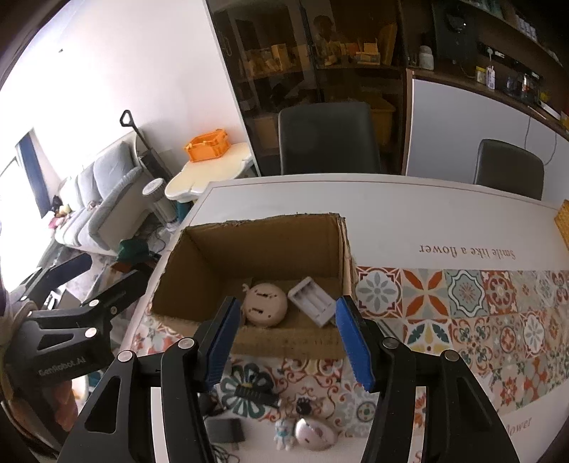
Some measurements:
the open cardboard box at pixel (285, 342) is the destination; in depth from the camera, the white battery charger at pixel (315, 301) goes closer
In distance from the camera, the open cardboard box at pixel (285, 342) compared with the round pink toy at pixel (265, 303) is closer.
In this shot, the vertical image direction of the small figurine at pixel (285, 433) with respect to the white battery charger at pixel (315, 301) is down.
